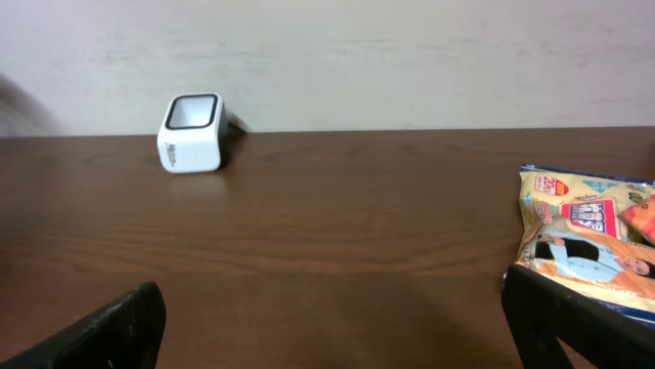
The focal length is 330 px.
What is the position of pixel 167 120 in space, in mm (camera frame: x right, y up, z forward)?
(-232, 92, 487)

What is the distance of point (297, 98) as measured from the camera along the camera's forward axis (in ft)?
1.900

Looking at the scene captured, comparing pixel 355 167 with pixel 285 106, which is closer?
pixel 355 167

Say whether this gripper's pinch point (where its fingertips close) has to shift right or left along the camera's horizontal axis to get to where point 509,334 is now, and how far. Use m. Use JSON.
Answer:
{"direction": "right", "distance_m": 0.050}

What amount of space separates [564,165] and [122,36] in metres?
0.714

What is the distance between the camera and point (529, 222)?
0.343 metres

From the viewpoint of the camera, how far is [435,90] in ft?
1.837

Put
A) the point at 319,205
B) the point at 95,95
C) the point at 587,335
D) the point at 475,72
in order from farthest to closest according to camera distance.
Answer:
1. the point at 95,95
2. the point at 475,72
3. the point at 319,205
4. the point at 587,335

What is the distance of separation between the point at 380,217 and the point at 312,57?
0.297 metres

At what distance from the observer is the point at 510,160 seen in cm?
49.9

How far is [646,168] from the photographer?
0.463m

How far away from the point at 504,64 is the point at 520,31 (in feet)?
0.165

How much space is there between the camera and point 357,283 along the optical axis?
0.310m

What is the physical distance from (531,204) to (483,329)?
16.5 cm

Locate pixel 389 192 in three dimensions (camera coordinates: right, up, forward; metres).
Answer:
(0.086, -0.012, 0.438)

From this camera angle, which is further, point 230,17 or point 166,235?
point 230,17

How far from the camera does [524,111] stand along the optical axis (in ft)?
1.879

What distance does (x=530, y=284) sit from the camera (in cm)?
8.1

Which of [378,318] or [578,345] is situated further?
[378,318]

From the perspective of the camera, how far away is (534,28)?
1.637 ft

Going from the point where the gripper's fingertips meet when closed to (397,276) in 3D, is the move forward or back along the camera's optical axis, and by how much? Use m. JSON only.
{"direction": "forward", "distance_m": 0.221}

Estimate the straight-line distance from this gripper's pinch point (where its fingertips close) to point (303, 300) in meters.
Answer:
0.213

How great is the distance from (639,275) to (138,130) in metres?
0.722

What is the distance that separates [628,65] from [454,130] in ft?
0.900

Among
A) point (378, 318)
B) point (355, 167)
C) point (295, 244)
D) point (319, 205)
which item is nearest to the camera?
point (378, 318)

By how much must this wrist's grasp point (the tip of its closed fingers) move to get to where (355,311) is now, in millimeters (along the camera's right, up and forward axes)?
(27, -75, 190)

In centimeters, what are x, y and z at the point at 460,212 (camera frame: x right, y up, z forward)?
(16.2, -3.5, 39.6)
